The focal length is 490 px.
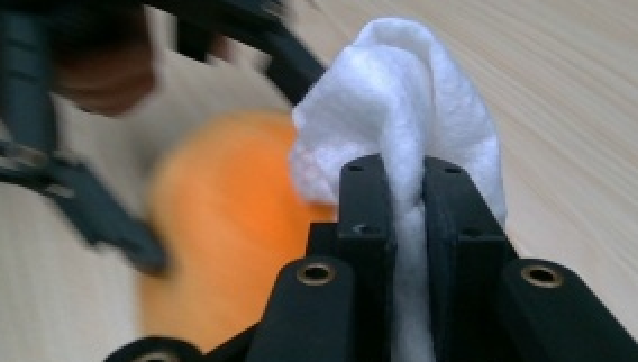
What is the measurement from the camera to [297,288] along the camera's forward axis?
6.6 centimetres

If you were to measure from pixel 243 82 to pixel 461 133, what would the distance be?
23.3 centimetres

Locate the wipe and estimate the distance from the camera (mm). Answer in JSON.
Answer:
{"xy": [396, 102], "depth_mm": 98}

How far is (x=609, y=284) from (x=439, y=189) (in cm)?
16.5

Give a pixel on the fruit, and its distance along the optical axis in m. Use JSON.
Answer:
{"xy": [223, 216], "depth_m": 0.113}

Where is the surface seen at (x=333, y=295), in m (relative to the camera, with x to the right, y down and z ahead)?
(0.002, 0.015, 0.065)

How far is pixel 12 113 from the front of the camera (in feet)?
0.437

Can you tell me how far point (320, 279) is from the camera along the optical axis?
0.224ft

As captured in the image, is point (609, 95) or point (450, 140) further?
point (609, 95)

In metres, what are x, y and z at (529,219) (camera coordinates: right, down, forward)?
(0.103, 0.019, 0.234)

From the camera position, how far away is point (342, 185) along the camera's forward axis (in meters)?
0.091

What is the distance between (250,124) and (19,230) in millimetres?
199

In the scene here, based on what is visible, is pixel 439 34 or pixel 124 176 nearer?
pixel 124 176

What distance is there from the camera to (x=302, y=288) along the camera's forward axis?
6.6 centimetres

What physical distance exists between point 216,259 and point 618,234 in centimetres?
19.9

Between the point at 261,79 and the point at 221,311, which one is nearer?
the point at 221,311

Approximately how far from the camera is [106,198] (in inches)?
5.28

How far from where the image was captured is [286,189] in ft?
0.389

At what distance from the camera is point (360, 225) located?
3.03 inches
